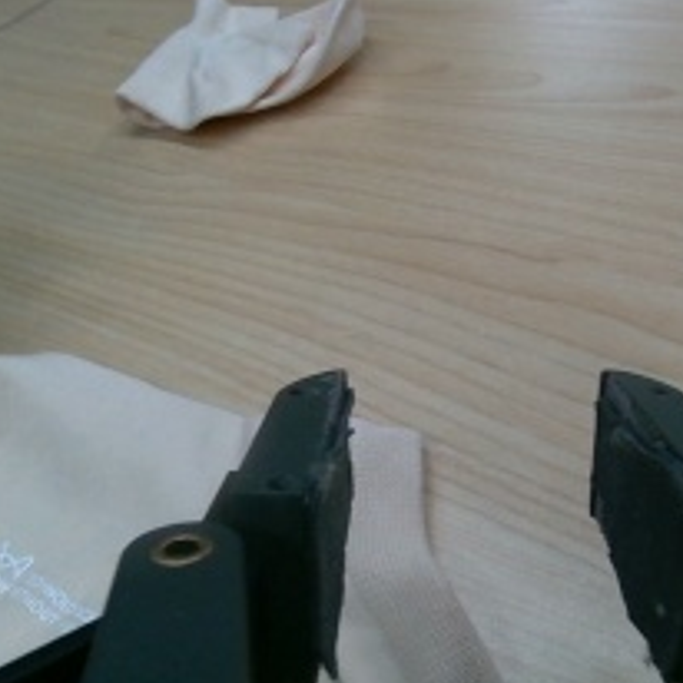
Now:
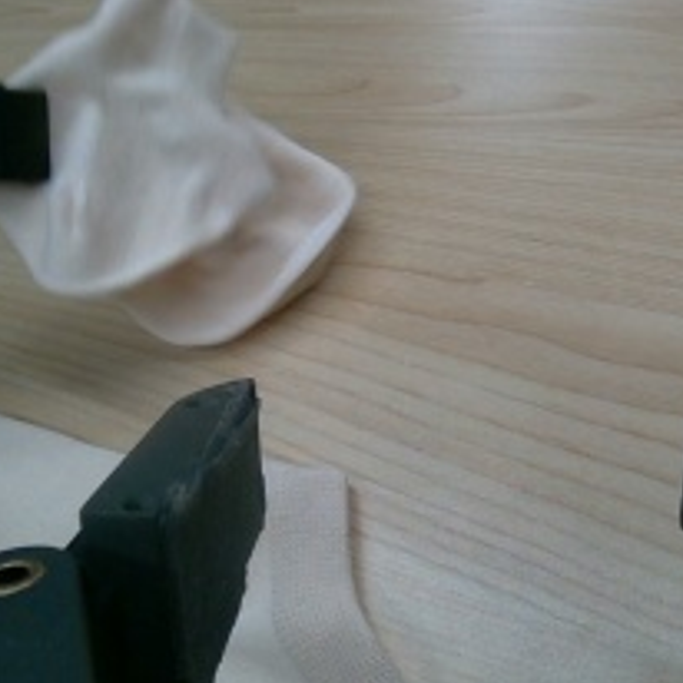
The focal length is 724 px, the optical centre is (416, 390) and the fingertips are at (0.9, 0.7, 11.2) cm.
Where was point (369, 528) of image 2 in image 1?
[442, 488]
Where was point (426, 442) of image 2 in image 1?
[499, 410]
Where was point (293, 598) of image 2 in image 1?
[370, 546]
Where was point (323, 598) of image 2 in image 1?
[398, 549]
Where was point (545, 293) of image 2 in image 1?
[622, 276]
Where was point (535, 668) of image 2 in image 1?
[601, 629]
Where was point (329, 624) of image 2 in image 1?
[404, 574]
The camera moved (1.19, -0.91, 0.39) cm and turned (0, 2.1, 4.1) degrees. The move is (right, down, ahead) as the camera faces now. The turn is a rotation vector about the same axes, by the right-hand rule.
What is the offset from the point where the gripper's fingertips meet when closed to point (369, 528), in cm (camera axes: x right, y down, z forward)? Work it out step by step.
Match in image 1: (442, 488)
Lens distortion: small
With the camera's turn undone = (442, 488) rotated by (0, -2.1, -4.1) degrees = (422, 487)
Parallax in x = 422 - 369 = 53 px
Pixels from centre = 422 - 416 = 6 px
Depth = (focal length * move right - pixels from centre * move ahead) / parallax = (724 * 1.19 - 6 * 0.39) / 53 = (861.56 - 2.34) / 53 = 859.22 / 53 = 16.2 cm
Right of the camera = (x - centre x) * depth / focal length = (369 - 416) * 16.2 / 724 = -1.1 cm
Down from the camera = (y - centre y) * depth / focal length = (528 - 390) * 16.2 / 724 = 3.1 cm
From the fingertips = (right, down, depth) - fingertips = (-1.1, 3.1, 16.2) - (0.9, 0.7, 11.2) = (-2.0, 2.4, 5.0) cm
Between the fingers? no
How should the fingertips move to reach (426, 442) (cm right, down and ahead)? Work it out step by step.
Match in image 1: (499, 410)
Lens distortion: small
With the camera's turn undone = (499, 410) rotated by (0, -2.1, -4.1) degrees = (473, 405)
Parallax in x = 473 - 426 = 47 px
Pixels from centre = 473 - 416 = 57 px
Depth = (focal length * move right - pixels from centre * move ahead) / parallax = (724 * 1.19 - 57 * 0.39) / 47 = (861.56 - 22.23) / 47 = 839.33 / 47 = 17.9 cm
Right of the camera = (x - centre x) * depth / focal length = (426 - 416) * 17.9 / 724 = 0.2 cm
Down from the camera = (y - centre y) * depth / focal length = (442 - 390) * 17.9 / 724 = 1.3 cm
From the fingertips = (right, down, depth) - fingertips = (0.2, 1.3, 17.9) - (0.9, 0.7, 11.2) = (-0.7, 0.6, 6.7) cm
Between the fingers? no
